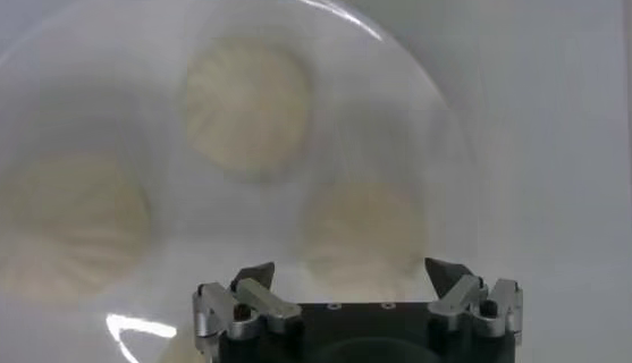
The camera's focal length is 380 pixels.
Prompt: What distance is point [68, 301] from the camera at (cm)? Number only.
Response: 21.9

Prompt: What depth does the camera see point [218, 56] at (cm)? Number only.
Response: 23.3

Prompt: How far back from the lens is point [275, 10] (cm)? Number only.
Response: 23.5

Prompt: Tell me the distance from the viewpoint to point [275, 195]. In cm, please. Number only.
Response: 24.0

